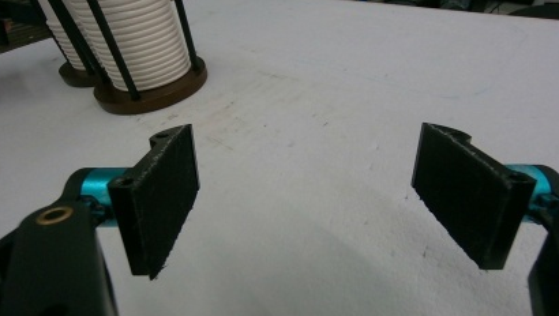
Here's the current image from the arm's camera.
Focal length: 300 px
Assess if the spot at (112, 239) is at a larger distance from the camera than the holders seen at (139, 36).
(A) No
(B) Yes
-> A
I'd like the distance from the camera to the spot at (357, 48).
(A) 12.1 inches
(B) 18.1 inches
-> A
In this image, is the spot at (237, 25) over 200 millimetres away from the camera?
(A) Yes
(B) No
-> A
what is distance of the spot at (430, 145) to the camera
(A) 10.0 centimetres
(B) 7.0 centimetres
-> A
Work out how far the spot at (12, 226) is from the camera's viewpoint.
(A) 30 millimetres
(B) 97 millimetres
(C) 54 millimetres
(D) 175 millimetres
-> D
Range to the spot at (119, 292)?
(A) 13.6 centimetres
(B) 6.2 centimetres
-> A
